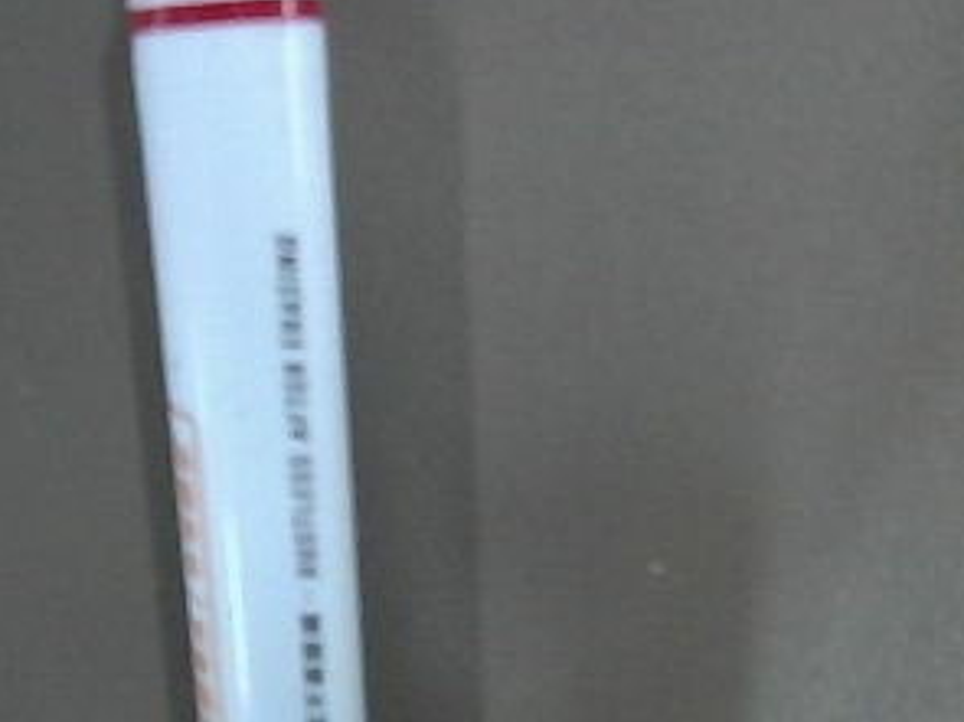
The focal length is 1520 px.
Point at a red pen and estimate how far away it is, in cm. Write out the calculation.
Position in the image: (240, 557)
Edges: (187, 599), (357, 585)
Span in pixels = sqrt((357 - 187)^2 + (599 - 585)^2) = 171 px
Physical span: about 1.5 cm
Depth = focal length * physical span / span in pixels = 1520 * 1.5 / 171 = 13.3 cm
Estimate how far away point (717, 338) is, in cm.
13.4
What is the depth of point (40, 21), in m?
0.131
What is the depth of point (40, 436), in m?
0.142
